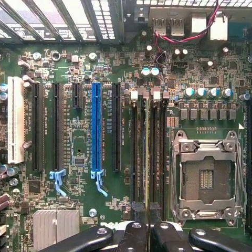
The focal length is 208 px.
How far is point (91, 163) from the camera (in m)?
0.22
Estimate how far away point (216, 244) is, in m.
0.08
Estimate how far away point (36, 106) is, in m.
0.21
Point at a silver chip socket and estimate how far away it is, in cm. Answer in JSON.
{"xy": [206, 178], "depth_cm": 22.3}
